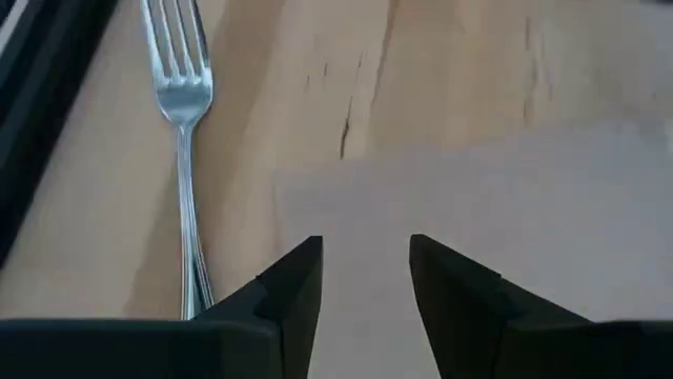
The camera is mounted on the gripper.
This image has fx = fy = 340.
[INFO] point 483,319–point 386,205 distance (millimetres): 108
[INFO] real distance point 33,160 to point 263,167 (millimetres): 100
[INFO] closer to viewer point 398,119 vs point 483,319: point 483,319
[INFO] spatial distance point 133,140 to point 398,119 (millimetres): 133
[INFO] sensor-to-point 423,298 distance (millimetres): 96
